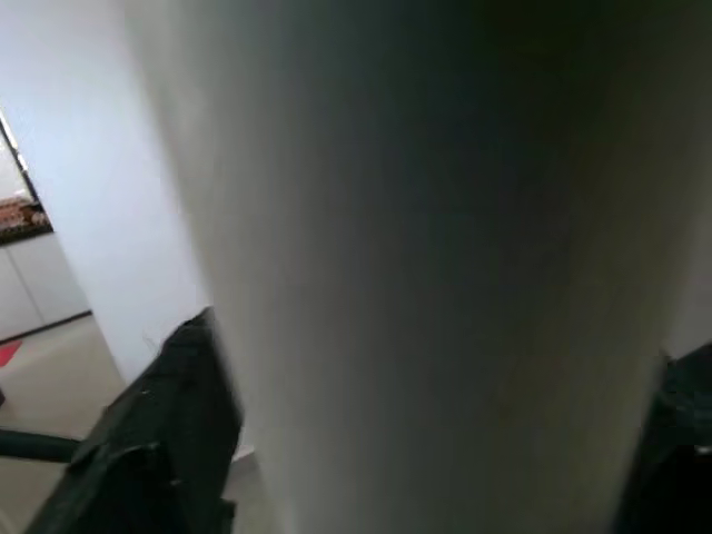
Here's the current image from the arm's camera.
I'd like the distance from the camera to the surface at x=484, y=90. No need to be exact. -> 0.05 m.
What is the true 3D distance from the surface at x=484, y=90 to the leg located at x=444, y=278? No need to be exact. -> 0.02 m.
How far apart are the surface at x=391, y=193 and the surface at x=660, y=100 in real space, point to point? No need to be exact. -> 0.03 m.
Calculate the distance from the surface at x=694, y=396 to the surface at x=338, y=215. No need to be exact. -> 0.06 m.
depth from camera for the surface at x=317, y=96
No need to be exact. -> 0.05 m.
Tell me how far into the scene the surface at x=201, y=417 sits, measured from the camera. No need to be exact. -> 0.07 m.
From where this photo was taken, how far away is the leg located at x=444, y=278? No need to be exact. -> 0.05 m.
What's the range from the camera to the surface at x=660, y=100? No need to be exact. -> 0.05 m.
